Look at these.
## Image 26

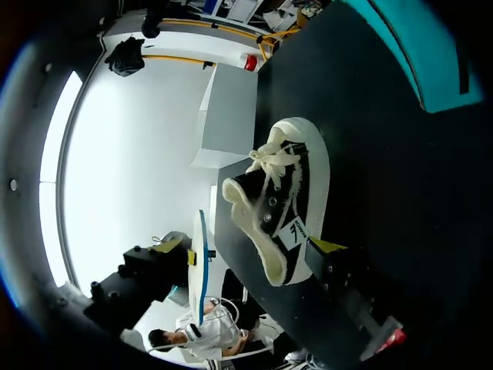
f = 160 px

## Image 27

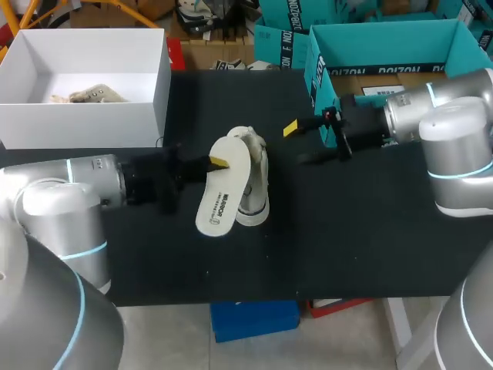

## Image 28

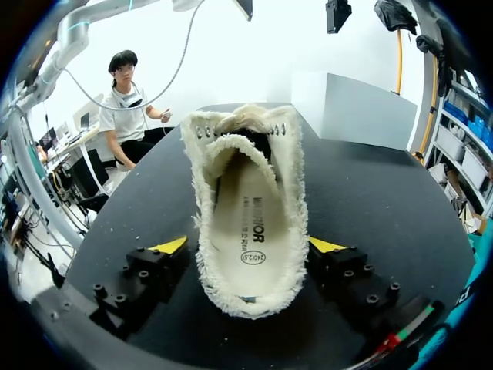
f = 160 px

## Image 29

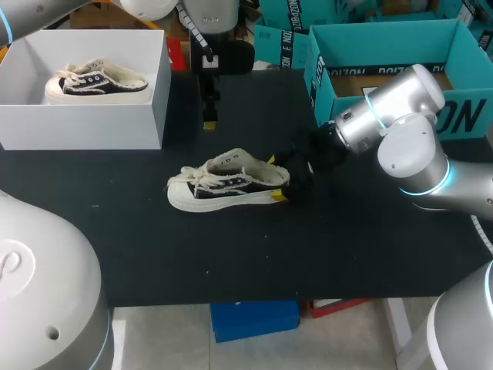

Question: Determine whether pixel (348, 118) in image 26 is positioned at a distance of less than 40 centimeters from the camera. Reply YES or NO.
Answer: YES

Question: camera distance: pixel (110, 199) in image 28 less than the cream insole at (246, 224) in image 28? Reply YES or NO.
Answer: NO

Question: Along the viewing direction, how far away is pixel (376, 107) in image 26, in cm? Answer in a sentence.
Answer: Pixel (376, 107) in image 26 is at a depth of 12.8 centimeters.

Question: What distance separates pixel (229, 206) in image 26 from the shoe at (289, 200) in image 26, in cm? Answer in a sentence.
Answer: The direct distance between pixel (229, 206) in image 26 and the shoe at (289, 200) in image 26 works out to 42.2 centimeters.

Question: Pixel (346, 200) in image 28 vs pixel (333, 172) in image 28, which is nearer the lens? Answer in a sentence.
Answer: Between pixel (346, 200) in image 28 and pixel (333, 172) in image 28, the lens is nearest to pixel (346, 200) in image 28.

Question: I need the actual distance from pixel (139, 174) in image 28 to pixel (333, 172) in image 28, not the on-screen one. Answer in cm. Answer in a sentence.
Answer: The Euclidean distance from pixel (139, 174) in image 28 to pixel (333, 172) in image 28 measures 31.8 centimeters.

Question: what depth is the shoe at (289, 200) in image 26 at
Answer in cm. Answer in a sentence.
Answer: The camera's distance to the shoe at (289, 200) in image 26 comes out to 18.9 centimeters.

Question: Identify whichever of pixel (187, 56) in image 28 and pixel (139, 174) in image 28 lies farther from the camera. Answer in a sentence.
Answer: Comparing pixel (139, 174) in image 28 and pixel (187, 56) in image 28, the more distant object is pixel (187, 56) in image 28.

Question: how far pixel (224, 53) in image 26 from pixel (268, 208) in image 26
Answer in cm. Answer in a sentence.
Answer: From pixel (224, 53) in image 26 to pixel (268, 208) in image 26 it is 231.4 centimeters.

